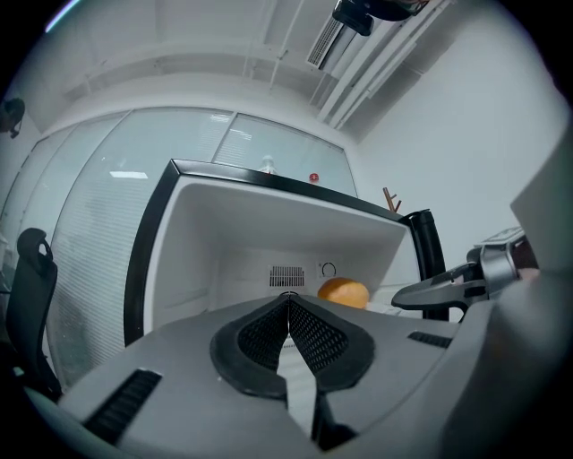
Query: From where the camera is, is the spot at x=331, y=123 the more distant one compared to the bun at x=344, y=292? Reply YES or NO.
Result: YES.
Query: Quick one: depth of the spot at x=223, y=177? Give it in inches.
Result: 5
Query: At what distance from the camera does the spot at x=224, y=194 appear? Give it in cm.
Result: 13
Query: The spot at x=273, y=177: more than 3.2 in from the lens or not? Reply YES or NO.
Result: YES.
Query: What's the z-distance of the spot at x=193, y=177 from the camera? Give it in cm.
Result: 11
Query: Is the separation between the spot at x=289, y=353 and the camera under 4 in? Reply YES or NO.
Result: NO.
